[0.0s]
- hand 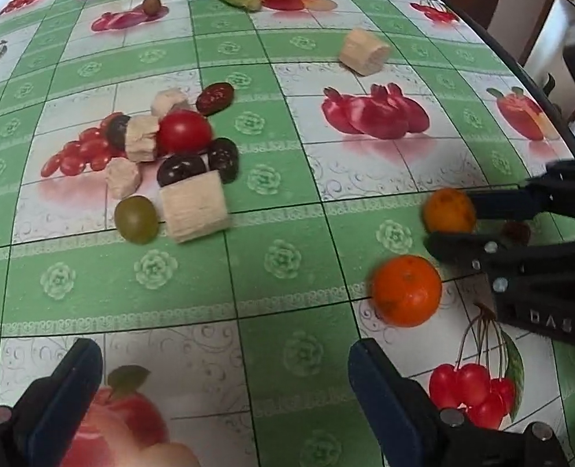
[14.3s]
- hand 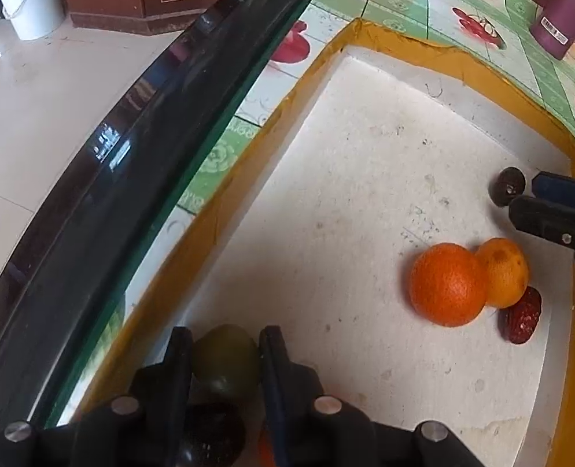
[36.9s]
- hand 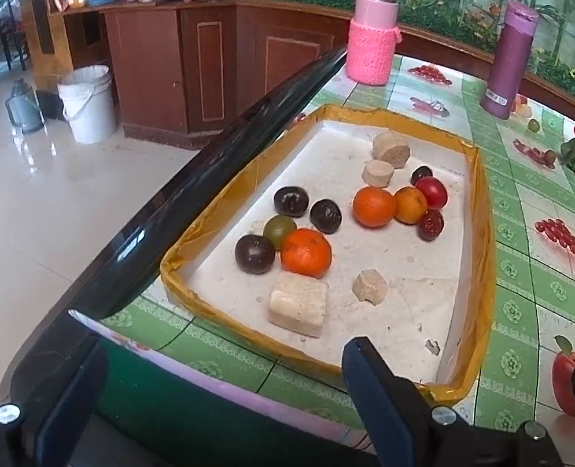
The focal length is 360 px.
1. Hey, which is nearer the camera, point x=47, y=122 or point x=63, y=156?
point x=63, y=156
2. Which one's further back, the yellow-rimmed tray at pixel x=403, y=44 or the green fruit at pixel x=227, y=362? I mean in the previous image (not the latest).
the yellow-rimmed tray
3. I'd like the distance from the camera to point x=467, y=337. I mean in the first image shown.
6.9 inches
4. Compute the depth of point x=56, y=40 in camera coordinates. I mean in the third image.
58.6 inches
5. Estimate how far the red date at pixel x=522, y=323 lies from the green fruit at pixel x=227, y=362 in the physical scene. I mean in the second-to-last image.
5.4 inches
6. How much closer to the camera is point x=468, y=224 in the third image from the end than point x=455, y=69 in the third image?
38.5 inches
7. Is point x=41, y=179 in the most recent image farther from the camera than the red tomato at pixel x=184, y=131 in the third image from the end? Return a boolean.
true
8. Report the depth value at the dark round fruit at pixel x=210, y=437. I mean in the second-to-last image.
3.8 inches
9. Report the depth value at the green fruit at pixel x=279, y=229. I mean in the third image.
9.8 inches
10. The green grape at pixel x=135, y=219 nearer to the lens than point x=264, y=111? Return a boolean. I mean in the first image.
true
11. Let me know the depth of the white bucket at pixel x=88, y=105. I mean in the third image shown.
60.3 inches
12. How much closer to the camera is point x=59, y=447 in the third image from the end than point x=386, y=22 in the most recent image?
15.9 inches
